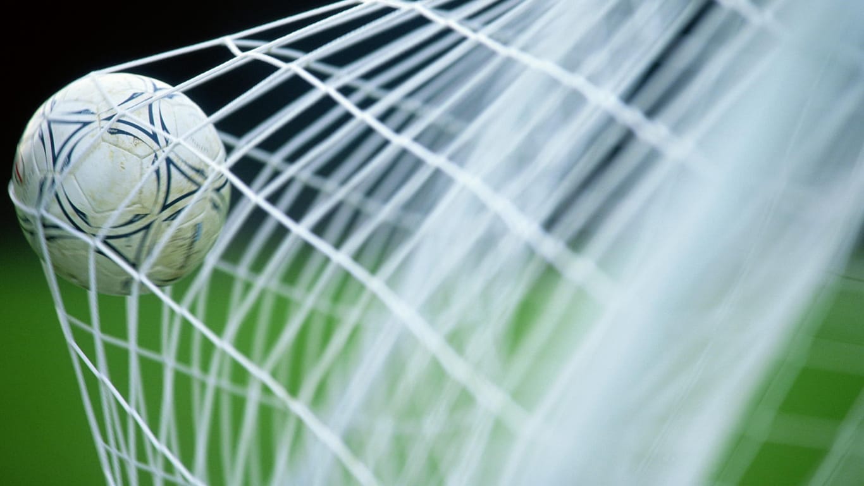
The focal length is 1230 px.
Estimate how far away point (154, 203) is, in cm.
122.1
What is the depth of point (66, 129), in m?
1.205
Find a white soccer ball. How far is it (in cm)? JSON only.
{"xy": [120, 181], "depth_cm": 120.9}
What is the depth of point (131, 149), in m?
1.214
